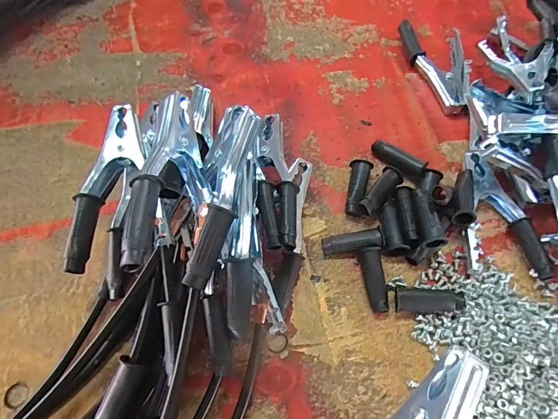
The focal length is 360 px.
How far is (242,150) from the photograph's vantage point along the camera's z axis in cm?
29.2

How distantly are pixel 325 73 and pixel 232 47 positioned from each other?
0.136 m

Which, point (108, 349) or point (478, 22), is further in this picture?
point (478, 22)

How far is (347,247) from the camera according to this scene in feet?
1.168

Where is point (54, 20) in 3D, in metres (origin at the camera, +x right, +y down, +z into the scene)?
(-0.320, -0.268, 0.521)

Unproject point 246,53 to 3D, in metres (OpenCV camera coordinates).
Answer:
(-0.044, -0.213, 0.494)

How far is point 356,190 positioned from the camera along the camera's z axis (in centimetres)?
38.5

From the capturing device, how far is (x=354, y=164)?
0.397 meters

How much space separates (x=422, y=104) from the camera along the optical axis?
1.478ft

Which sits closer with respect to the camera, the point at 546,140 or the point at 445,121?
the point at 546,140

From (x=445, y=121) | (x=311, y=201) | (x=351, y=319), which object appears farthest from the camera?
(x=445, y=121)

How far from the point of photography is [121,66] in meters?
0.482

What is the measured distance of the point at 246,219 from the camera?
29.5cm

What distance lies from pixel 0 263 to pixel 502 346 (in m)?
0.486

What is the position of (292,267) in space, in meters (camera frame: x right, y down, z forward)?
(0.013, 0.056, 0.339)

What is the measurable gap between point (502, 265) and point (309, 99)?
0.954ft

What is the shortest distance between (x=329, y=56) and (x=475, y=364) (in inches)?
16.51

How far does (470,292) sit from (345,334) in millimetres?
129

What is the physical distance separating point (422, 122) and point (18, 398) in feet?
1.648

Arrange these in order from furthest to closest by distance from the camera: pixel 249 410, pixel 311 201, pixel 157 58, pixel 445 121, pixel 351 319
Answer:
pixel 157 58
pixel 445 121
pixel 311 201
pixel 351 319
pixel 249 410

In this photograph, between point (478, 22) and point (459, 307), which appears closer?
point (459, 307)

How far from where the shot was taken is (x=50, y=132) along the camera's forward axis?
0.435 m

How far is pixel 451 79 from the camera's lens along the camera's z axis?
1.467 ft
